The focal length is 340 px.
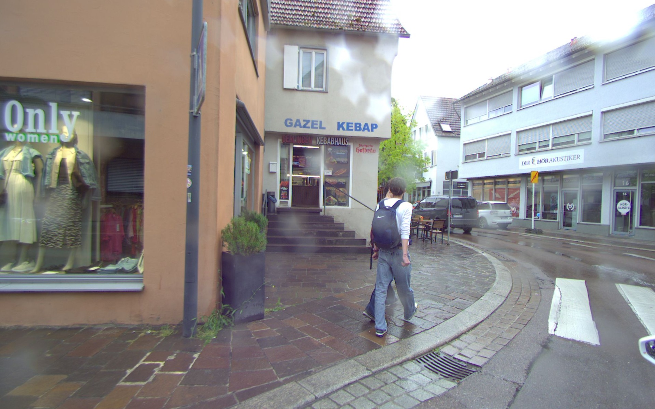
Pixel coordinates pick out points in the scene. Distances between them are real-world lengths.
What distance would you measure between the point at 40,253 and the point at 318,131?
7836 mm

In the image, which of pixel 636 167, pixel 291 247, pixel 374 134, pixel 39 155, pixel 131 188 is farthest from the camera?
pixel 636 167

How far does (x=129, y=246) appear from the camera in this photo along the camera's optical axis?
5737mm

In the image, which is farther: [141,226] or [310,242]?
[310,242]

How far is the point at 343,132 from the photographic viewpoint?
1092cm

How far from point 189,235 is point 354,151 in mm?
8389

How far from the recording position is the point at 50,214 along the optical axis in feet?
14.0

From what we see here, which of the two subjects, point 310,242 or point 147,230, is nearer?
point 147,230

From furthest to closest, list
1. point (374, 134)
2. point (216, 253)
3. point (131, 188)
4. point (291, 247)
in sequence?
point (374, 134) > point (291, 247) > point (216, 253) > point (131, 188)

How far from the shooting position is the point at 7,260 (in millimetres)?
4383

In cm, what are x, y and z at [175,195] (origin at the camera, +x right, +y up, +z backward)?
(-177, 13, -385)

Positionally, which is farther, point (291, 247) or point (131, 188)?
point (291, 247)

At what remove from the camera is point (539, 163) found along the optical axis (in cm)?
1955

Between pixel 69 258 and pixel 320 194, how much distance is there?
24.8 feet

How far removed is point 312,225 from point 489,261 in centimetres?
478

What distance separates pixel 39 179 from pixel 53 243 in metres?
0.82

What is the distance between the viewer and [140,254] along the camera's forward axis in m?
3.83

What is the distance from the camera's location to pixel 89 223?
15.2 ft

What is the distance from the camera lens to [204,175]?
390 centimetres

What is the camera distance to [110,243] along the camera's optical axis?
521cm

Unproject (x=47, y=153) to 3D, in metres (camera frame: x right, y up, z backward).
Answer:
(-3.61, 0.66, -4.30)

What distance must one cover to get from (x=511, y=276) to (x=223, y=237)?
6214mm

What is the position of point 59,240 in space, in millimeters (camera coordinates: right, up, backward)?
(-3560, -429, -4417)
